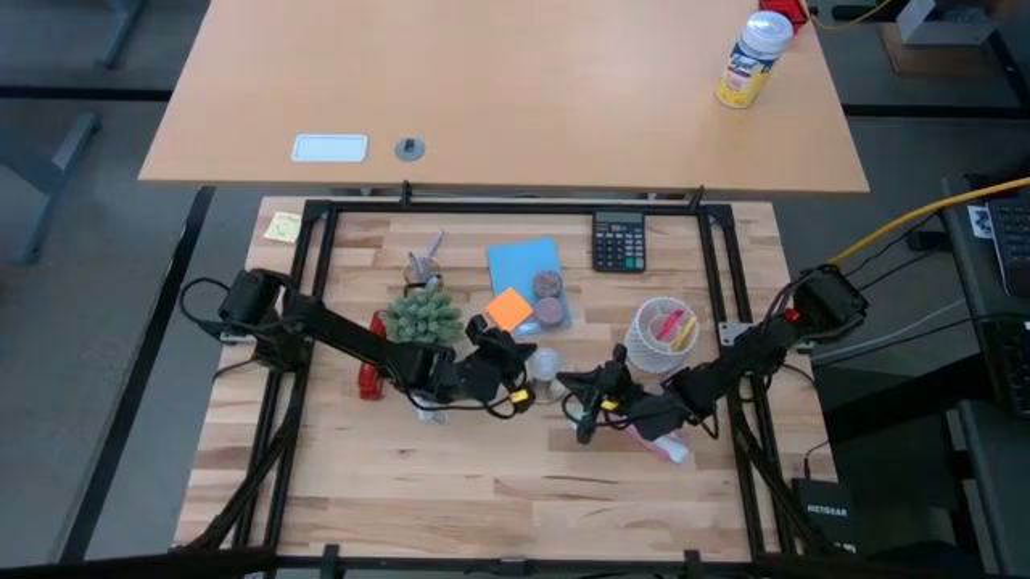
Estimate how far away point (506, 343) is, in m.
0.809
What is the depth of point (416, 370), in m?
0.773
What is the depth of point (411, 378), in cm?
76.7
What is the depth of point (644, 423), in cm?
75.3
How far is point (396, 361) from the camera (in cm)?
75.9
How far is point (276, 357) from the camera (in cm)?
89.7
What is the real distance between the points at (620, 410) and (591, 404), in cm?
4.9
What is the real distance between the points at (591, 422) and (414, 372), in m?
0.293
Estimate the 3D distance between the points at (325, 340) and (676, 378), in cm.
53.7
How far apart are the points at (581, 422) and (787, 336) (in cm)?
32.7
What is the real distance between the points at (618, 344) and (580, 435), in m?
0.175
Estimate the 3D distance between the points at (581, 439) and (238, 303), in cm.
54.8
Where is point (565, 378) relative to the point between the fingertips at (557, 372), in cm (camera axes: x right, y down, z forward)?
1.2, 0.8, -1.9
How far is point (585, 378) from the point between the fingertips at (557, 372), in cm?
5.1
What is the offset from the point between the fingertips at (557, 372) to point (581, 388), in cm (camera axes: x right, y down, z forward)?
3.7, 2.0, -4.4
